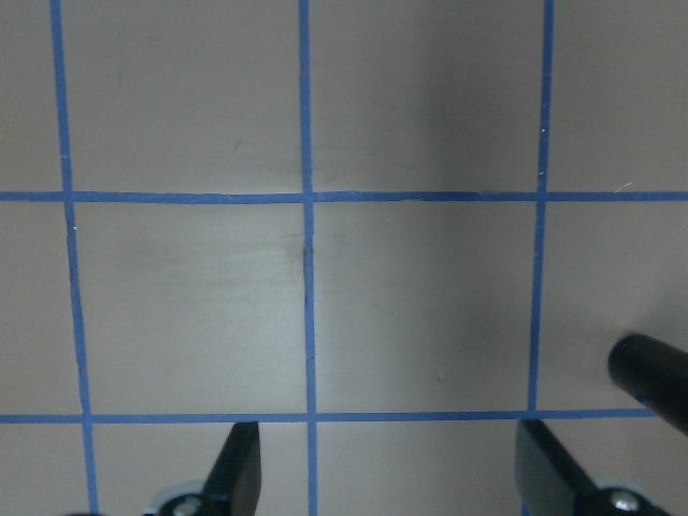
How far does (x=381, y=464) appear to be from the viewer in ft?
1.807

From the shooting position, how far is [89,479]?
1.786 ft

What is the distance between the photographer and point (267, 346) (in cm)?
53.0

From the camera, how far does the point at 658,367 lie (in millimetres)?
472

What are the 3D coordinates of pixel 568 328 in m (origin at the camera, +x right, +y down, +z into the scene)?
(0.238, 0.074, 0.537)

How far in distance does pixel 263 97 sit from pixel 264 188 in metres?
0.090

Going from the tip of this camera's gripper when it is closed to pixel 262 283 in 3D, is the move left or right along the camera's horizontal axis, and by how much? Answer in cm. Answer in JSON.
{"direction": "left", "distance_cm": 10.0}

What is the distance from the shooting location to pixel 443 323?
0.532 metres

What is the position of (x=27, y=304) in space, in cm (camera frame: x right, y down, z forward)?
(-33.2, 4.6, 51.7)

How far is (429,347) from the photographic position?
1.755ft

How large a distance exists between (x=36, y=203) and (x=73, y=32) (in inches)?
6.79

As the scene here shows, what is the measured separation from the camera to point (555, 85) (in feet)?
1.649

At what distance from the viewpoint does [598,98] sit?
50.5cm

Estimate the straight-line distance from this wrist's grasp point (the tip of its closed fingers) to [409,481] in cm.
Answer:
44.0

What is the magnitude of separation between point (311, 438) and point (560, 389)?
27.8cm

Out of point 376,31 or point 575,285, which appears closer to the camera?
point 376,31

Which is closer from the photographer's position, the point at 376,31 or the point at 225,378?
the point at 376,31

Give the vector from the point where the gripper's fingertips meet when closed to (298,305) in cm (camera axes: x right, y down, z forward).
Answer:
(-6.4, -0.9, 36.5)

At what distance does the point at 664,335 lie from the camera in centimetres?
54.1

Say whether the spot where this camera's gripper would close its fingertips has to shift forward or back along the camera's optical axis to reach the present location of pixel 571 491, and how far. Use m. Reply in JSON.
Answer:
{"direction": "back", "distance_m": 0.049}

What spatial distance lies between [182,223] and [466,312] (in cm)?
31.0

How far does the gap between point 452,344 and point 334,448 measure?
0.172 meters

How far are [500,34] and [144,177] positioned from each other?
0.383 metres

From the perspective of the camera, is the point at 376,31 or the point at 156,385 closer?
the point at 376,31

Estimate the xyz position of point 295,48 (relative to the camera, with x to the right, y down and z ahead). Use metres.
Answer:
(-0.051, -0.208, 0.491)
